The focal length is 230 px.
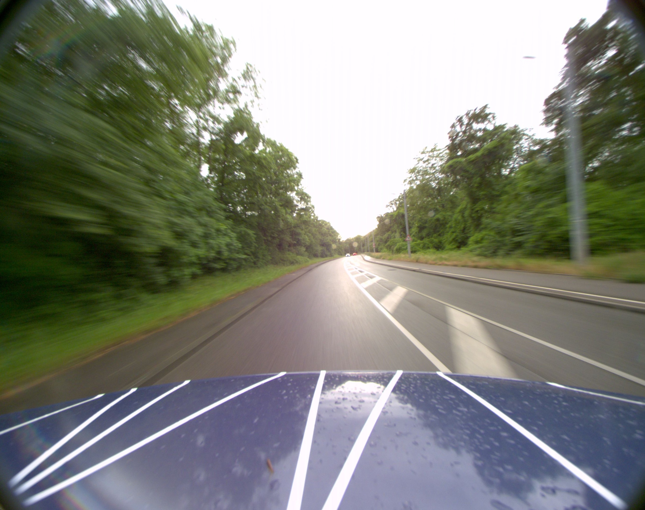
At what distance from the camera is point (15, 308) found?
4701 millimetres

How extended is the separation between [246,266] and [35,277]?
13.4 metres

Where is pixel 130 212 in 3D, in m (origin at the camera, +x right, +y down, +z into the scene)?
(-3.97, -0.92, 4.65)

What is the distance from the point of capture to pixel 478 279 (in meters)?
11.1

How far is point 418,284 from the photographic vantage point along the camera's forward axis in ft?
37.0

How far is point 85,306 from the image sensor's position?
598 centimetres

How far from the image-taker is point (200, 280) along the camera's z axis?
1235 centimetres

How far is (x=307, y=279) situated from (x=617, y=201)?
1621 centimetres

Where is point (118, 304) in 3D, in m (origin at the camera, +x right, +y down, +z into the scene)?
(-6.11, 1.39, 6.72)

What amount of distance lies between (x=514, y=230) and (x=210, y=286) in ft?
66.6

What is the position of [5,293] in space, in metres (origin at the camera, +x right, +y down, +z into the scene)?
(-6.44, 0.74, 4.59)

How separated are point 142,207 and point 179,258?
4.41 meters

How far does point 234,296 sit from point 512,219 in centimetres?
1838

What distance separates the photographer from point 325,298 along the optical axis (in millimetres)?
8784

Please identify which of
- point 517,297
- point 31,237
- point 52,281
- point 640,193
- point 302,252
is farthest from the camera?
point 302,252

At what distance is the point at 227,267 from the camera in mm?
15447

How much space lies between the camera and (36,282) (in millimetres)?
4660

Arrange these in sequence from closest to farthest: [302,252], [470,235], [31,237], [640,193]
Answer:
[31,237] → [640,193] → [470,235] → [302,252]

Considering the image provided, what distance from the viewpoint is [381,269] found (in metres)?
21.4

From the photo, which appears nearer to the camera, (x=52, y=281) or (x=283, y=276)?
(x=52, y=281)

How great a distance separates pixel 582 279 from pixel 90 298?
16.2m

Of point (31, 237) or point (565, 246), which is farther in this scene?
point (565, 246)

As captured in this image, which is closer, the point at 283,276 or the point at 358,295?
the point at 358,295
